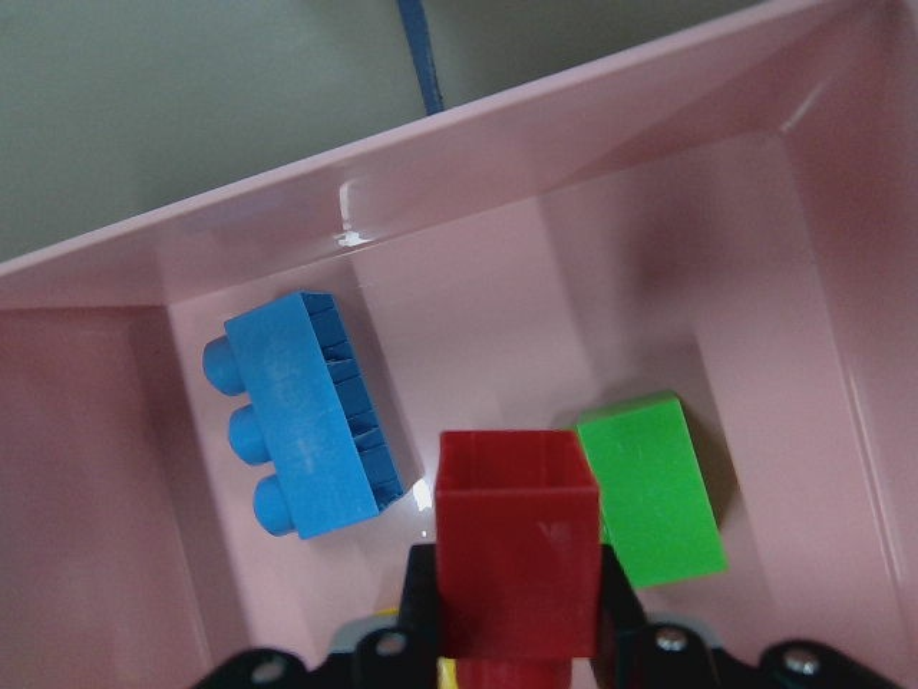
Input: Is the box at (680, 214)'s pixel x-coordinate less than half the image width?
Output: no
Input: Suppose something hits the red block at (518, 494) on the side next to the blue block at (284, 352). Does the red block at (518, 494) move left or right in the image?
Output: right
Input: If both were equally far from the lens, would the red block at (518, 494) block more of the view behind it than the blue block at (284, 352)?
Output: no
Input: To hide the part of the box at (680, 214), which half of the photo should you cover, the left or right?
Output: right
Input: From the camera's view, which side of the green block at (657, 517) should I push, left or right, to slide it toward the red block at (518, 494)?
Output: right
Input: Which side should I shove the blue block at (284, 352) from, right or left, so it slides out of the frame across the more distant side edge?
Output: left
